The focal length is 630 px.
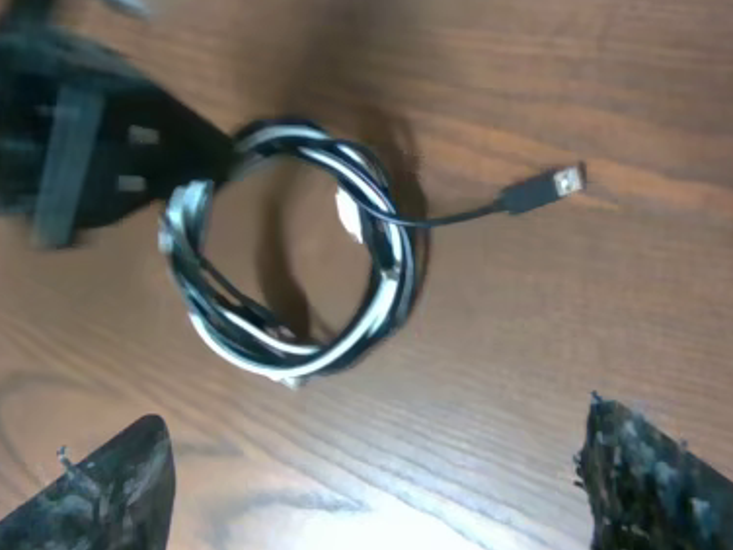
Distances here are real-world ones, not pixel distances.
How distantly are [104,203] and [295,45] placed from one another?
214 mm

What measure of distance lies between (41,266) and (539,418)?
1.172 ft

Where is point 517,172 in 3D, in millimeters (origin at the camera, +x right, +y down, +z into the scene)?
(80, -54, 335)

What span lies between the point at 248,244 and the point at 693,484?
33.9cm

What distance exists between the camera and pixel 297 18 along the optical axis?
16.12 inches

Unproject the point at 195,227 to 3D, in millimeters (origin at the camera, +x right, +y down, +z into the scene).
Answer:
(-85, -24, 314)

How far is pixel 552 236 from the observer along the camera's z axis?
0.322 m

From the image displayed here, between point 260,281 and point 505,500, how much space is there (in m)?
0.183

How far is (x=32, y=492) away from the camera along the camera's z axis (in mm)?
417

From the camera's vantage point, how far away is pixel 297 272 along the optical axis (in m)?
0.373

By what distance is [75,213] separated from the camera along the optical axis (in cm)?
23.3

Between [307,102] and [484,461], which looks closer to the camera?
[484,461]

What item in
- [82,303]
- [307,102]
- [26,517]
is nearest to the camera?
[26,517]

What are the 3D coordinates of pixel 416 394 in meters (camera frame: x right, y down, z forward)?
(0.026, 0.062, 0.333)

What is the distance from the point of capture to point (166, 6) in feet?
1.502

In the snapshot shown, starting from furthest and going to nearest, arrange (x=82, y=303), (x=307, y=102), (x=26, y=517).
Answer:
(x=82, y=303)
(x=307, y=102)
(x=26, y=517)

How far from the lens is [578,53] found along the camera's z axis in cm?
33.4

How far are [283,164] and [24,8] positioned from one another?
0.180m

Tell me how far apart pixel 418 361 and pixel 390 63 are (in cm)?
17.8

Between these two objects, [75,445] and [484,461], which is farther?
[75,445]

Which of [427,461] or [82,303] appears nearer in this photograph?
[427,461]

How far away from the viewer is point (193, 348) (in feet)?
1.281

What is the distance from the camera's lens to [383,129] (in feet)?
1.214
